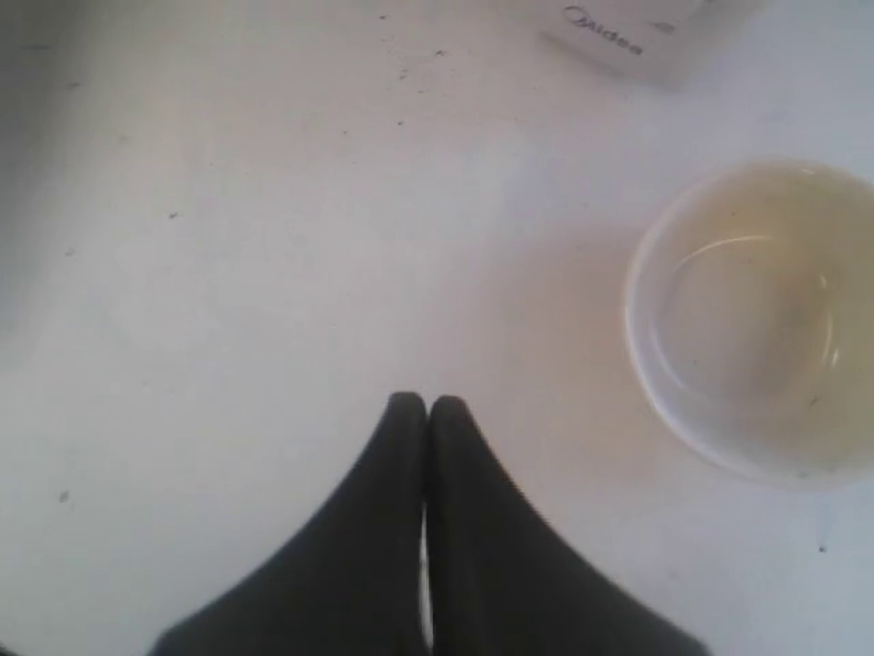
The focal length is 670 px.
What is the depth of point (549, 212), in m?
0.32
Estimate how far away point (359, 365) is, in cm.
30.8
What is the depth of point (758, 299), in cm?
30.4
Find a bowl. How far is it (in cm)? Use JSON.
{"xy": [758, 321], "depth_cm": 30.2}
